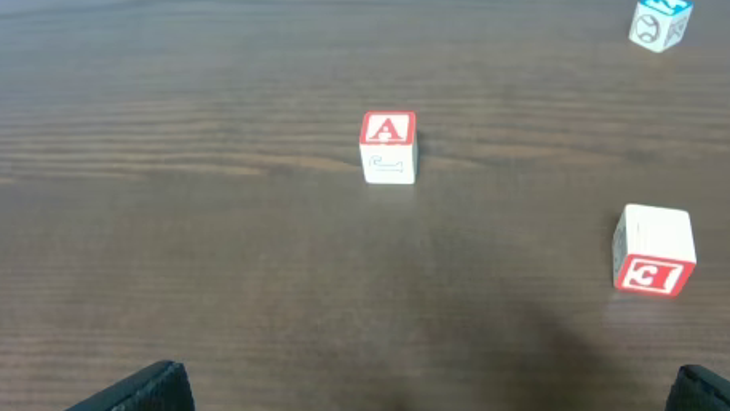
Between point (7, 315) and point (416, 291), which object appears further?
point (7, 315)

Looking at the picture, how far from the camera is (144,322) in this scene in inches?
10.50

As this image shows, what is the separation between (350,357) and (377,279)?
1.73 inches

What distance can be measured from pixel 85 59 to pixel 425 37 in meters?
0.28

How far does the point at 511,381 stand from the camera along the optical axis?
22.0 cm

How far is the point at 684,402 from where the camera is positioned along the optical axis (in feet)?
0.27

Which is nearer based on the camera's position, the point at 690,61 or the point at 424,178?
the point at 424,178

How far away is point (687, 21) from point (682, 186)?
0.533 ft

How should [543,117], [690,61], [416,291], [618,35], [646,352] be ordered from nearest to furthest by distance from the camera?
[646,352] < [416,291] < [543,117] < [690,61] < [618,35]

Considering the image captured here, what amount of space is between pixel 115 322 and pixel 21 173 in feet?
0.50

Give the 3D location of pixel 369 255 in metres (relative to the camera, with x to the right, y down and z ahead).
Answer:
(0.003, 0.026, 0.277)

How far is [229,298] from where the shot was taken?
26.9 centimetres

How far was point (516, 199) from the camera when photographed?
0.29 metres

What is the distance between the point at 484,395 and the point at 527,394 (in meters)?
0.02

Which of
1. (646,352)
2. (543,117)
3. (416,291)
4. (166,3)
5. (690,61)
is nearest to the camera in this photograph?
(646,352)

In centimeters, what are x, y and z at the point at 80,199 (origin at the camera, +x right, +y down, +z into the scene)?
(-17.1, -0.4, 33.4)

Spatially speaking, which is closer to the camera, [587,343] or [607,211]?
[587,343]

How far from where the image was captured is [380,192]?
0.31m

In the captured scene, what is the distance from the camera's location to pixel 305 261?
0.28m

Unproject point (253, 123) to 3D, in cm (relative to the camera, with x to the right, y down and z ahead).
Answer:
(-7.5, -5.5, 36.4)

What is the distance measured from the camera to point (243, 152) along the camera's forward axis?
0.34 metres

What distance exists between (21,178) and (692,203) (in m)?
0.41

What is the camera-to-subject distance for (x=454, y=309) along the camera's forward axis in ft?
0.81
